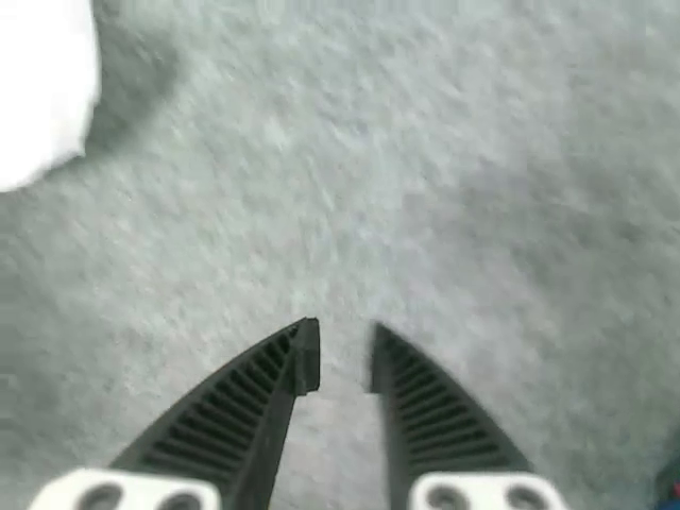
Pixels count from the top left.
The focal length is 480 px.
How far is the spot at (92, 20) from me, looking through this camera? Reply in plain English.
Somewhere near 20.7 cm.

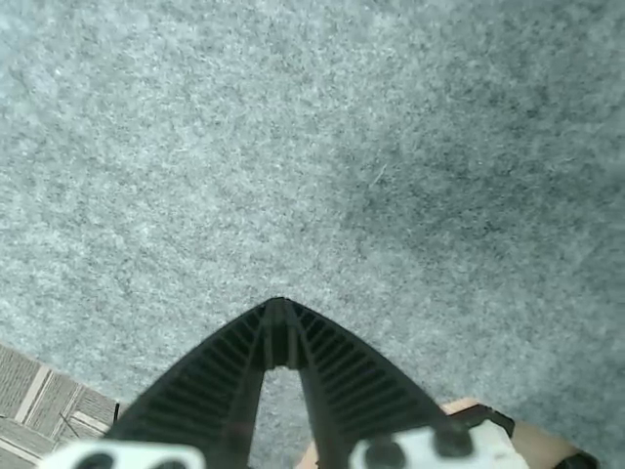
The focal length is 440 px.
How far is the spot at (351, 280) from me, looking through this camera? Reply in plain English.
Somewhere near 17.7 cm.

